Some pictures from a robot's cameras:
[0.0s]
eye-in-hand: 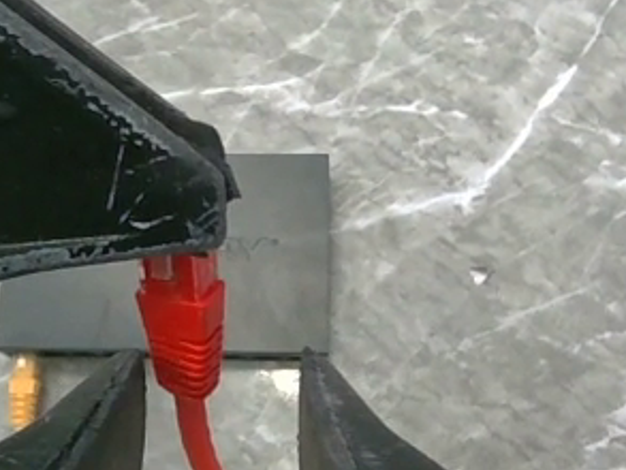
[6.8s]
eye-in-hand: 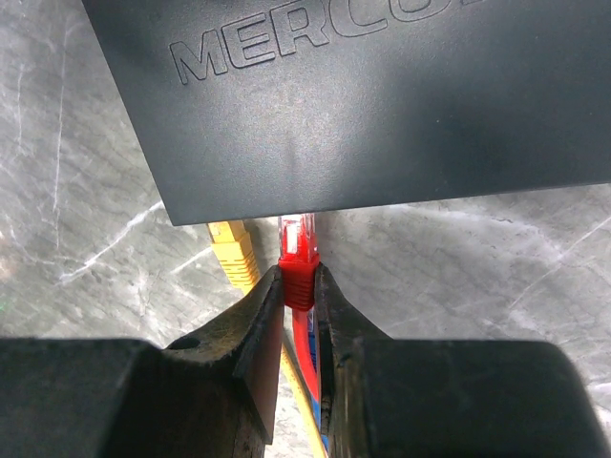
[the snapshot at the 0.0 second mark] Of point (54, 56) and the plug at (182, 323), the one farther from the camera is the plug at (182, 323).
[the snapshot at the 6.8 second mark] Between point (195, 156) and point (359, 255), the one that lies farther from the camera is point (359, 255).
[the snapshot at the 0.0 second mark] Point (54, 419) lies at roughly 4.2 inches from the camera.
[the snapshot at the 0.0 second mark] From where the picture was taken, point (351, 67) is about 18.1 inches away.
